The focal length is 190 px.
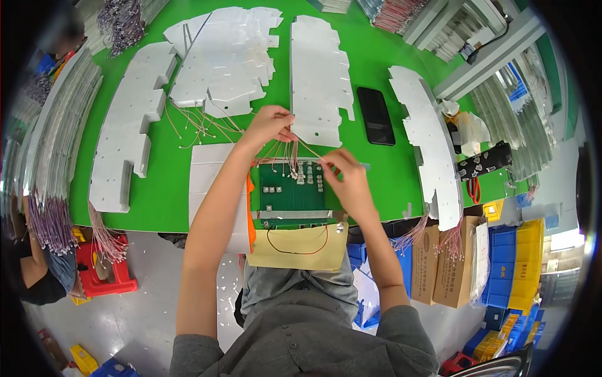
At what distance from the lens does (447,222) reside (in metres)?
0.348

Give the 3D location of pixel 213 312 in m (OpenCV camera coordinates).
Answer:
(-0.124, 0.180, 0.226)

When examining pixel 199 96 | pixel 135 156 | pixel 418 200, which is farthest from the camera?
pixel 418 200

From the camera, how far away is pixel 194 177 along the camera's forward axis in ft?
1.048

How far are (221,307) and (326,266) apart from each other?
33.64 inches

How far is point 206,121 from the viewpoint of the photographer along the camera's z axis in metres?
0.347

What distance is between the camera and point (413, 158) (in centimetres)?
42.2

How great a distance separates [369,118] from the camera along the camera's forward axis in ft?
1.348

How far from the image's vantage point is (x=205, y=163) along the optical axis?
1.069 feet

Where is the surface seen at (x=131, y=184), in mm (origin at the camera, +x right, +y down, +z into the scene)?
(-343, -13, 292)

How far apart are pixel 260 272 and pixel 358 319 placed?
2.414 feet

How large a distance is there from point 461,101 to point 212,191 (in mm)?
1020

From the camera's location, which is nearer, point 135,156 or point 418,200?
point 135,156

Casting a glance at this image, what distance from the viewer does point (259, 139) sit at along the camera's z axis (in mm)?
290

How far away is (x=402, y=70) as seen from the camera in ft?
1.395

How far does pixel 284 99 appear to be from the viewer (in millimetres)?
385

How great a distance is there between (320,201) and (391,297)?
24.6 centimetres

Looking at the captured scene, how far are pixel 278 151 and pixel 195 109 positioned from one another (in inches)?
7.91

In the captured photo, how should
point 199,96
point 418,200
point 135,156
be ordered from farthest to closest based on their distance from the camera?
point 418,200 → point 199,96 → point 135,156

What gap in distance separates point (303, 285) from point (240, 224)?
0.251 metres

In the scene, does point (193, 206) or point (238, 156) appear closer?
point (238, 156)

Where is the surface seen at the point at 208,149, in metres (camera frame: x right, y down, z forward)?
(-0.166, -0.078, 0.332)

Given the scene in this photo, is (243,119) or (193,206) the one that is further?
(243,119)
